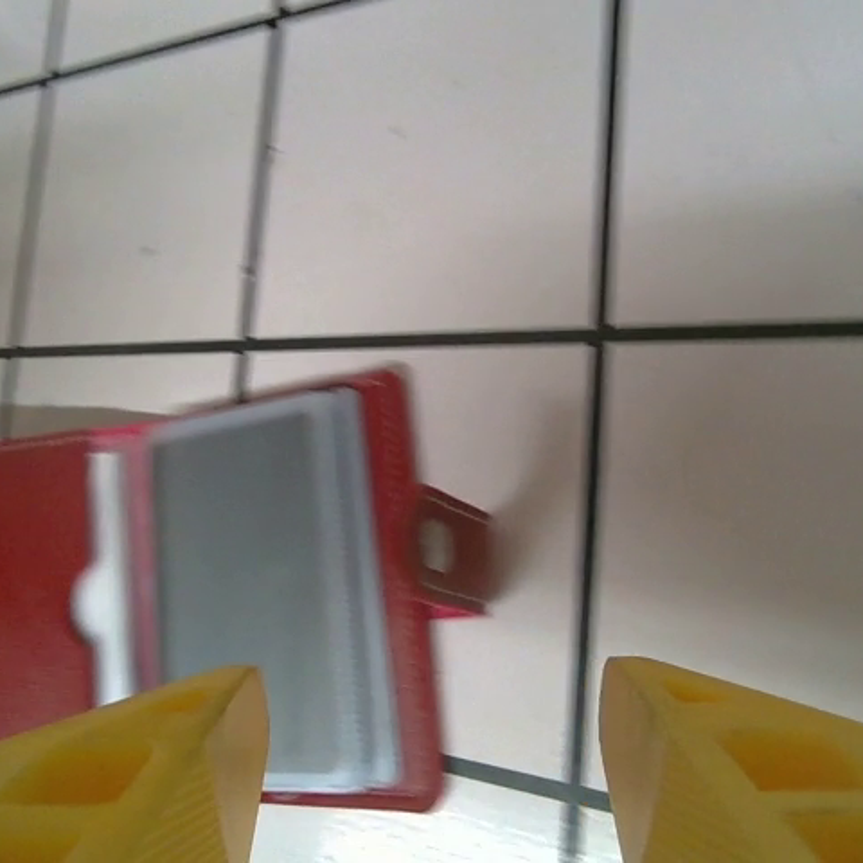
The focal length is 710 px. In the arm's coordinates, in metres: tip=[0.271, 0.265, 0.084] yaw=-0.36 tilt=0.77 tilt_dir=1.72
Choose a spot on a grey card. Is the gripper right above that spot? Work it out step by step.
Grey card: pixel (247, 578)
Where the gripper would land: (566, 648)
Offset right in the picture ≈ -0.077 m
Offset up in the picture ≈ 0.017 m
Picture right, in the arm's axes = (cos(yaw), sin(yaw)) = (cos(-0.36), sin(-0.36)) = (0.936, -0.352)
Picture up, in the arm's axes = (-sin(yaw), cos(yaw)) = (0.352, 0.936)
Move = offset right · picture right + offset up · picture up = -0.077 · (0.936, -0.352) + 0.017 · (0.352, 0.936) = (-0.066, 0.043) m
Target = tip + move = (0.271, 0.265) + (-0.066, 0.043) = (0.205, 0.308) m
Distance to move = √((-0.066)² + 0.043²) = 0.079 m
Lined up (within 0.02 m)? 0.079 ≥ 0.02, so no
